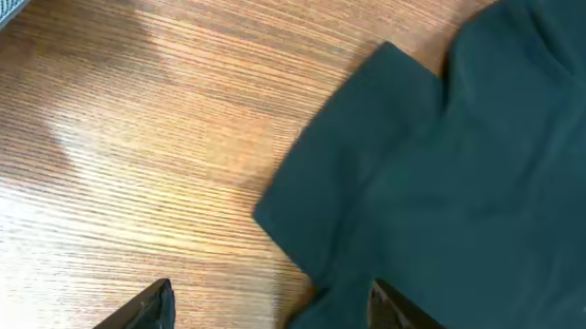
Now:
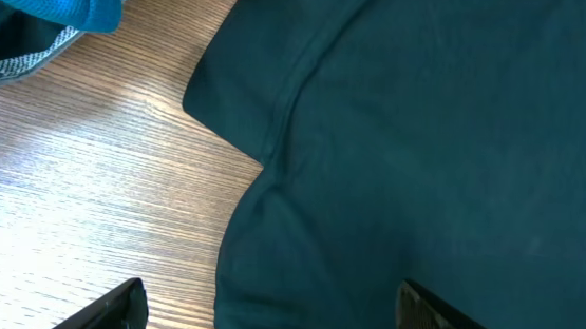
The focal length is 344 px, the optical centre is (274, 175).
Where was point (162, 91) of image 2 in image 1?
[6, 193]
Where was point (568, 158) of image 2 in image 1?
[479, 203]
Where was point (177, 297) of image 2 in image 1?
out of view
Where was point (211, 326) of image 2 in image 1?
out of view
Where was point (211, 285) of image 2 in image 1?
out of view
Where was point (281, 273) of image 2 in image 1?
out of view
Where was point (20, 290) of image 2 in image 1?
out of view
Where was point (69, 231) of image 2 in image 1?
out of view
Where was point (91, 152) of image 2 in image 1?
out of view
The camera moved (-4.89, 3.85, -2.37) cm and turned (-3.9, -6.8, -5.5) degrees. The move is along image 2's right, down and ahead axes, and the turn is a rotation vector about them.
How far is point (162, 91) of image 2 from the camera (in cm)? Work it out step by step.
Match in image 1: (6, 193)
Lens distortion: small
Without the rotation = (6, 193) rotated by (3.9, 6.8, 5.5) degrees = (67, 147)
Parallax in x = 67 - 162 = -95 px
Pixels from centre = 67 - 274 = -207 px
Depth = (focal length * move right - pixels from centre * move ahead) / parallax = (344 * (-4.89) - (-207) * (-2.37)) / (-95) = (-1682.16 - 490.59) / (-95) = -2172.75 / (-95) = 22.9 cm
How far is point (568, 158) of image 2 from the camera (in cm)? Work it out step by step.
Match in image 1: (479, 203)
Lens distortion: small
Without the rotation = (479, 203) rotated by (3.9, 6.8, 5.5) degrees = (535, 204)
Parallax in y = 204 - 158 = 46 px
Pixels from centre = 204 - 175 = 29 px
Depth = (focal length * move down - pixels from centre * move ahead) / parallax = (344 * 3.85 - 29 * (-2.37)) / 46 = (1324.4 - (-68.73)) / 46 = 1393.13 / 46 = 30.3 cm
